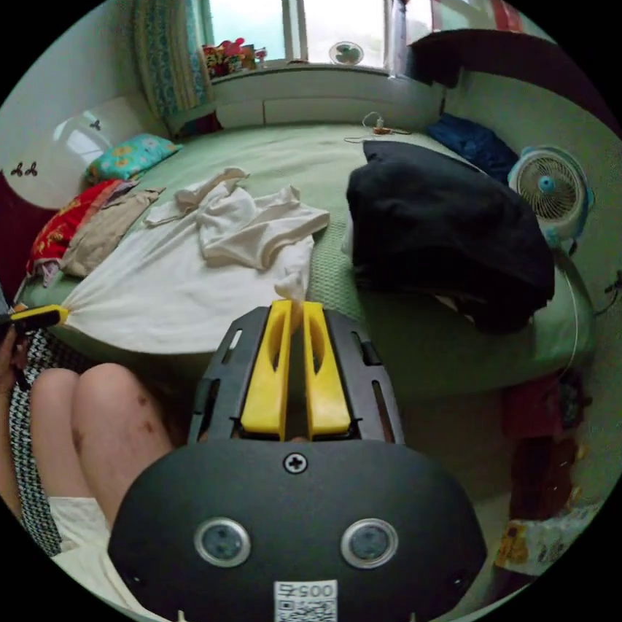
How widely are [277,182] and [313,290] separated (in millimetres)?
360

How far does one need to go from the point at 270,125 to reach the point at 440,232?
1604 mm

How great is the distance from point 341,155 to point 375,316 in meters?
0.630

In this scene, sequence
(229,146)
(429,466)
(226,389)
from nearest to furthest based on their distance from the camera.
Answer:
1. (429,466)
2. (226,389)
3. (229,146)

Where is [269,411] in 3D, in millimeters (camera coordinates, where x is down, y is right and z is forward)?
(34, -14, 63)

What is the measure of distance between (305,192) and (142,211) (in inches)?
19.41

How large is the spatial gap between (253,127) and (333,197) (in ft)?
4.453

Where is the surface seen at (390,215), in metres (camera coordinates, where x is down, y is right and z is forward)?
(-0.098, 0.083, 0.190)

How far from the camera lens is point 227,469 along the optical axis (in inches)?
1.64

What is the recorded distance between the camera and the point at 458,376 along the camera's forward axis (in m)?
0.208

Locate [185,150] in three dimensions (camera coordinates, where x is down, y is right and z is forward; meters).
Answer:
(-1.000, -0.773, 0.890)

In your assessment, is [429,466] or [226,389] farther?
[226,389]

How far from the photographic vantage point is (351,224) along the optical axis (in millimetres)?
238

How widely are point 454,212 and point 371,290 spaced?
0.458ft

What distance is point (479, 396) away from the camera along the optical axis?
0.636 ft

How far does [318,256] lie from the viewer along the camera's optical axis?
30.7 cm

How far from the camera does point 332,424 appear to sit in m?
0.061

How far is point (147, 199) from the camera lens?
0.458 m

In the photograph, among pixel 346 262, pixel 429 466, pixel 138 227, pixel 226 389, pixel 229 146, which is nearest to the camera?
pixel 429 466

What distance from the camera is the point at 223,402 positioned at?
64 mm

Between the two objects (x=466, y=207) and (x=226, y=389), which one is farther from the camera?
(x=466, y=207)

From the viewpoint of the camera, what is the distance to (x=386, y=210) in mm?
191

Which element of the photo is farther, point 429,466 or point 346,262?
point 346,262
